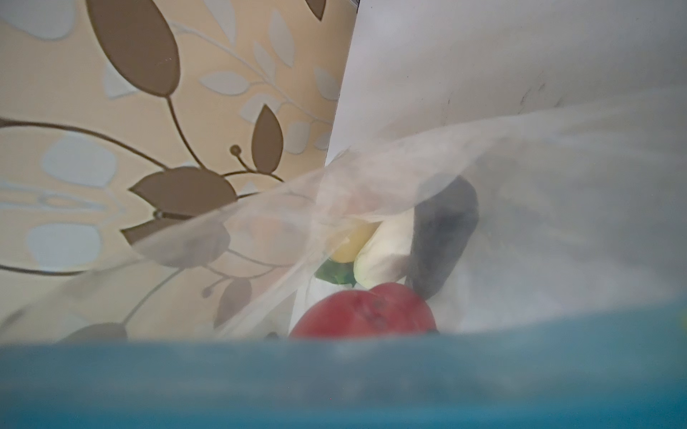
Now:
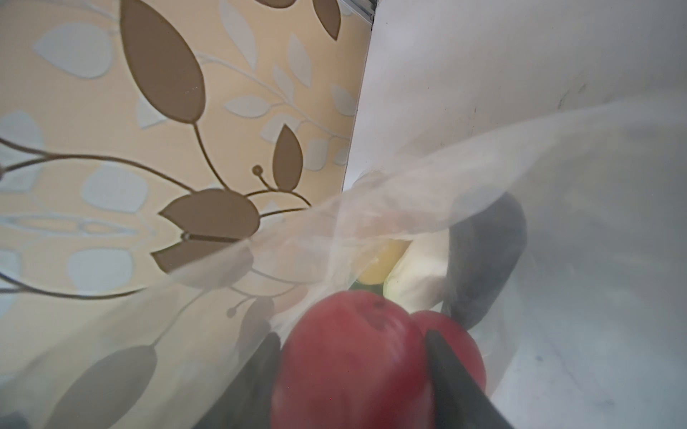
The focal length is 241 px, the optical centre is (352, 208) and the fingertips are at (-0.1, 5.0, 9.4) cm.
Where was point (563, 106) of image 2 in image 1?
[524, 102]
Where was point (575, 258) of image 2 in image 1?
[518, 239]
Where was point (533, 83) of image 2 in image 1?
[501, 79]
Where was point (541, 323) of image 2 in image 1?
[487, 295]
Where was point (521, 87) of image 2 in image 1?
[491, 82]
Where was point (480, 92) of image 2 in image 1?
[454, 85]
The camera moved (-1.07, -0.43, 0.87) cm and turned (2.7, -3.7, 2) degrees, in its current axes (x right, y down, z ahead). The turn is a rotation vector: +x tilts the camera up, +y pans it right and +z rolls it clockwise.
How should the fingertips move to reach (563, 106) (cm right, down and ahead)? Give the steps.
Match in image 1: (524, 102)
Lens distortion: small
With the camera's turn undone = (524, 102) rotated by (-2.7, 3.7, -2) degrees = (541, 104)
Disparity in x = 541 − 563 = -22 px
Pixels from centre = 541 − 352 = 189 px
Depth = (focal length × move right − pixels from centre × move ahead) / disparity = (241 × (-1.07) − 189 × 0.87) / (-22) = (-257.87 − 164.43) / (-22) = -422.3 / (-22) = 19.2 cm
Right of the camera ≈ 16.8 cm
Down from the camera ≈ -7.7 cm
Offset = (right, down, depth) − fingertips = (16.8, -7.7, 19.2) − (-0.1, 5.0, 9.4) = (16.9, -12.7, 9.8) cm
If I closed now, would that point be between the fingertips? no
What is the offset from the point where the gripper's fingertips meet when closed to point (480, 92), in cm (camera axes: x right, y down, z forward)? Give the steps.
Match in image 1: (454, 85)
Lens distortion: small
With the camera's turn undone = (454, 85) rotated by (-2.7, 3.7, -2) degrees = (466, 92)
Disparity in x = 466 − 480 = -14 px
Pixels from centre = 466 − 352 = 114 px
Depth = (focal length × move right − pixels from centre × move ahead) / disparity = (241 × (-1.07) − 114 × 0.87) / (-14) = (-257.87 − 99.18) / (-14) = -357.05 / (-14) = 25.5 cm
Right of the camera ≈ 13.5 cm
Down from the camera ≈ -11.5 cm
Offset = (right, down, depth) − fingertips = (13.5, -11.5, 25.5) − (-0.1, 5.0, 9.4) = (13.6, -16.5, 16.1) cm
If I closed now, would that point be between the fingertips? no
